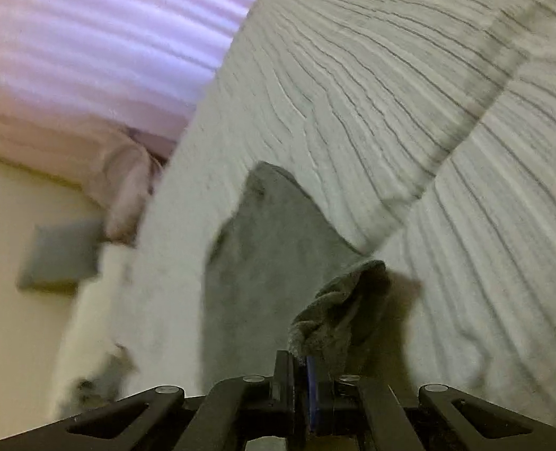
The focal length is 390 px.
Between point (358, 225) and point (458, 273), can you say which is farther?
point (358, 225)

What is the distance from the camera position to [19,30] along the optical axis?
61.70 inches

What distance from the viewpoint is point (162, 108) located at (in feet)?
6.61

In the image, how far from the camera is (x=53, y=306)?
159.1 cm

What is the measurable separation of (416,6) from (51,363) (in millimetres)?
1731

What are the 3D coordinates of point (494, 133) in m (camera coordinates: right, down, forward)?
(0.123, -0.055, 0.197)

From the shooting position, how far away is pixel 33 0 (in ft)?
4.90

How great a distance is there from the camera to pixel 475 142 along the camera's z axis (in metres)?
0.21

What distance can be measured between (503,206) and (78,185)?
242.0 cm

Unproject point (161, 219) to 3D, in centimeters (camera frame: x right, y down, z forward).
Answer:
(-39.7, -2.3, 131.0)

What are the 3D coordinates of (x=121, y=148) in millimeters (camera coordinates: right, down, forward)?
(-847, -430, 1994)

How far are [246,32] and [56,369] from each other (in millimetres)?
1428

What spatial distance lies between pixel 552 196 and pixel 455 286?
0.236 ft

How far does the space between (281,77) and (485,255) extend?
0.55 meters

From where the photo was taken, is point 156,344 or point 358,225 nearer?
point 358,225

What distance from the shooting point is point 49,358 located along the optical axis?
1.41 meters

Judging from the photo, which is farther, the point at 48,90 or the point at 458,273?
the point at 48,90

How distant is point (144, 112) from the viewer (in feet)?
6.60

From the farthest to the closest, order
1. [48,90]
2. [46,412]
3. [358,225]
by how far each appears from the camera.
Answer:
[48,90] > [46,412] > [358,225]

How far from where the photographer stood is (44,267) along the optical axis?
163.7 centimetres

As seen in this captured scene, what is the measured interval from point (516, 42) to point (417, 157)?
0.361 feet

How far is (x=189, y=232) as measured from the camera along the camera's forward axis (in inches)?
34.92

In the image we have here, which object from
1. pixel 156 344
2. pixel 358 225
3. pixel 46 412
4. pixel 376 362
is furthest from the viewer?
pixel 46 412
